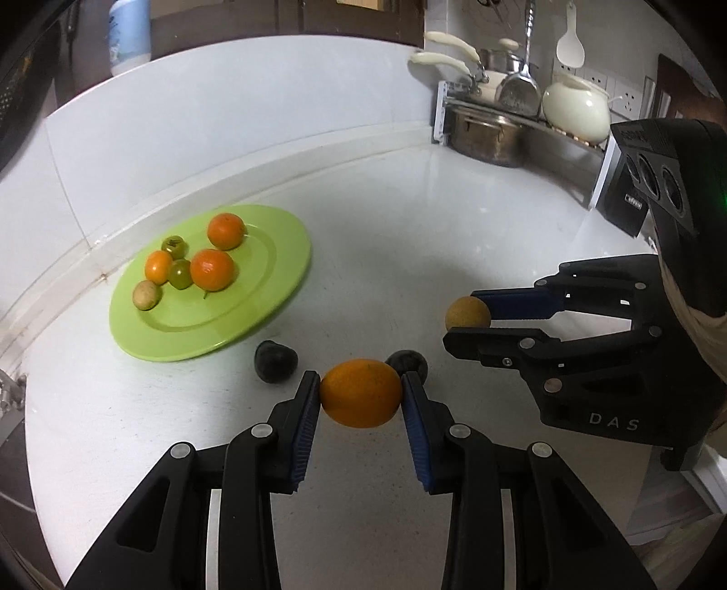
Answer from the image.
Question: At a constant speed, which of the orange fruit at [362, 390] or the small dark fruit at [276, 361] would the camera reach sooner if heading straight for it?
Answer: the orange fruit

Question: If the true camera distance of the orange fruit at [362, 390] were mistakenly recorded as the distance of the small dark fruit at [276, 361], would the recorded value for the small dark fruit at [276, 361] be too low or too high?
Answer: too low

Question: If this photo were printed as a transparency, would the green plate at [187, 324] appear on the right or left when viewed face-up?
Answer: left

